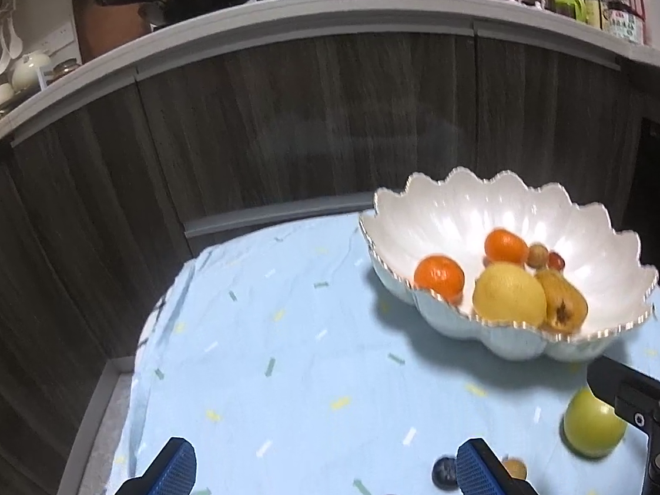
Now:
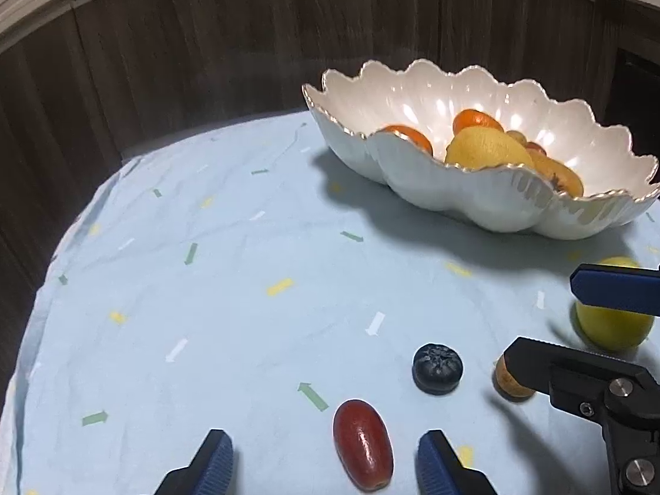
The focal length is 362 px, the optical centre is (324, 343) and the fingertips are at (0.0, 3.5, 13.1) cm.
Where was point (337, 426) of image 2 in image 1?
out of view
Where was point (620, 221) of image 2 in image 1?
[615, 340]
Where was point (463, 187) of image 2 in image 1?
[482, 331]
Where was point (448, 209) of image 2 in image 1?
[472, 339]
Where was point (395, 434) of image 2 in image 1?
out of view
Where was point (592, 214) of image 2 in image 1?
[587, 345]
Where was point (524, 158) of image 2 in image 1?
[536, 295]
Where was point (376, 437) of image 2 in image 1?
out of view
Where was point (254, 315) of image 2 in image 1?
[321, 426]
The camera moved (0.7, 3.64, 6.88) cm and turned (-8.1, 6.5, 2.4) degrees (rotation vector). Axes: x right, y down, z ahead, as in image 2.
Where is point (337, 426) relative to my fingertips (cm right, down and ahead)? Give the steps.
Same point in image 1: out of view, so can't triangulate
Estimated depth ≈ 12.7 cm
Right of the camera = (x - centre x) · depth / focal length = (337 - 324) · 12.7 / 362 = 0.5 cm
Down from the camera = (y - centre y) · depth / focal length = (426 - 343) · 12.7 / 362 = 2.9 cm
Offset = (right, down, depth) - fingertips = (0.5, 2.9, 12.7) - (0.0, 3.5, 13.1) = (0.5, -0.6, -0.4) cm
Would the fingertips close on that exact spot? yes
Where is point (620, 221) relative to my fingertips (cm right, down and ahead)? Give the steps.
Same point in image 1: (615, 340)
Lens distortion: too large to triangulate
Estimated depth ≈ 16.8 cm
Right of the camera ≈ 19.5 cm
Down from the camera ≈ -8.1 cm
Offset = (right, down, depth) - fingertips = (19.5, -8.1, 16.8) - (0.0, 3.5, 13.1) = (19.5, -11.6, 3.7) cm
Would the fingertips close on that exact spot? no
